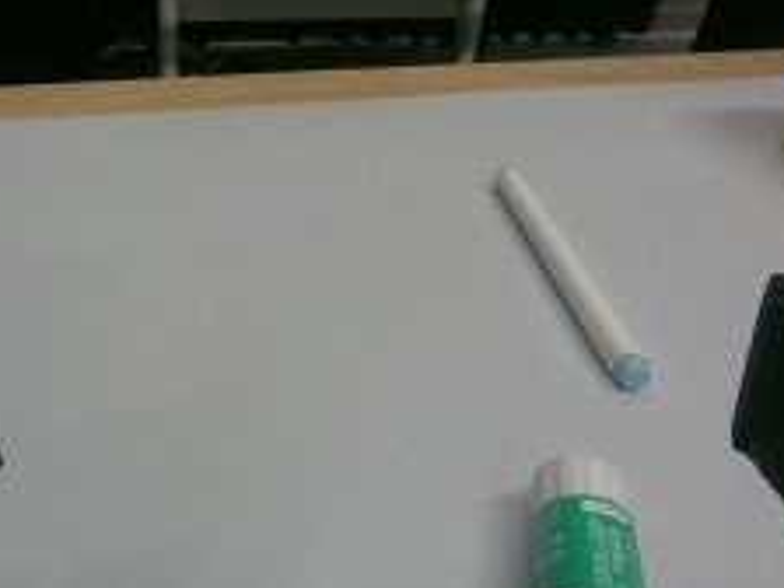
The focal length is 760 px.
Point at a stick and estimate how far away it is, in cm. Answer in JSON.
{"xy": [596, 575], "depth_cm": 17.3}
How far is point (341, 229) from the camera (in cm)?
33.4
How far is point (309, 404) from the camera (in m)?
0.246
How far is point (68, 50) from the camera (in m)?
1.733
